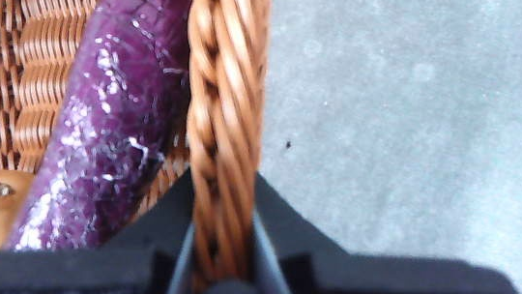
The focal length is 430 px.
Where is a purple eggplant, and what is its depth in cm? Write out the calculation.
Pixel: (127, 97)
Edges: (65, 98), (170, 137)
Apparent span = √((170 − 65)² + (137 − 98)²) = 112 px
Actual span ≈ 3.7 cm
Depth = focal length × actual span / apparent span = 430 × 3.7 / 112 = 14.2 cm
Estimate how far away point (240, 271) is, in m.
0.096
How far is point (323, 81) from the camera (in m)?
0.256
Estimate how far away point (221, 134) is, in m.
0.096
